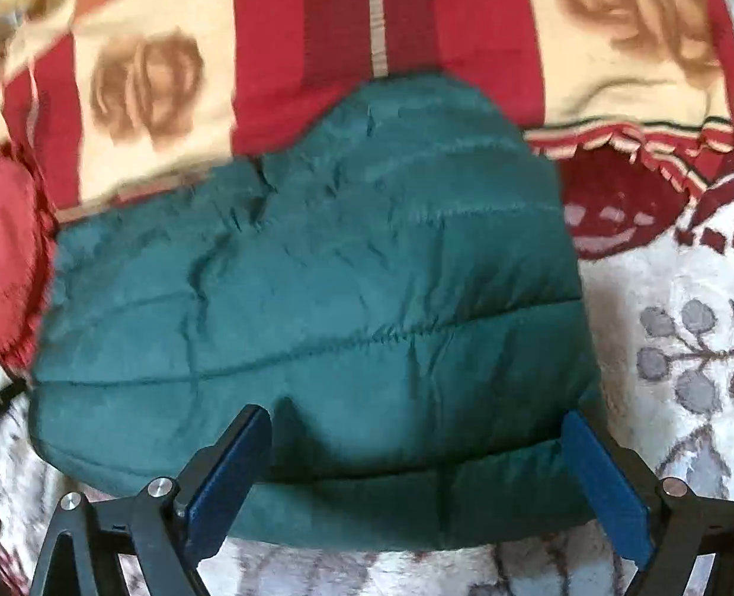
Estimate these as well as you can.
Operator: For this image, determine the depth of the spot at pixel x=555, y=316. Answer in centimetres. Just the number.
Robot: 11.3
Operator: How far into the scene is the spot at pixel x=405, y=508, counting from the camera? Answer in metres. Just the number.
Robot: 0.106
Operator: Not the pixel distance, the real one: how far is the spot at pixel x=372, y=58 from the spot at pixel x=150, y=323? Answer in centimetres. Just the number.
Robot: 26.3
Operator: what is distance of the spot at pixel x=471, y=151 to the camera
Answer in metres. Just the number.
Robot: 0.162
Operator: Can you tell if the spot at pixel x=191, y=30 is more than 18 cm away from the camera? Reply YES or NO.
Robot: YES.
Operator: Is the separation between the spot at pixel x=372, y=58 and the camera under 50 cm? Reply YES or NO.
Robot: YES.
